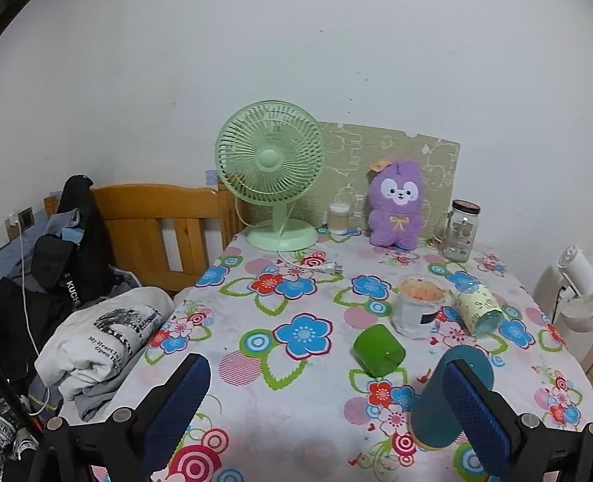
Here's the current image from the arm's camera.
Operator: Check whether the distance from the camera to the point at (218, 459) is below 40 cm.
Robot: Yes.
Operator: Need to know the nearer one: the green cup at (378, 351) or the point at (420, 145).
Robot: green cup at (378, 351)
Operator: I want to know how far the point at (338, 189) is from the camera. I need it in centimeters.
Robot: 73.6
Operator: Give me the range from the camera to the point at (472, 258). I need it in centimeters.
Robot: 62.1
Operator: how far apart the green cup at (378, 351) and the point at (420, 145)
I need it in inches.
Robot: 22.5
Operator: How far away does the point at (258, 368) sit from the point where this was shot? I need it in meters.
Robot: 0.325
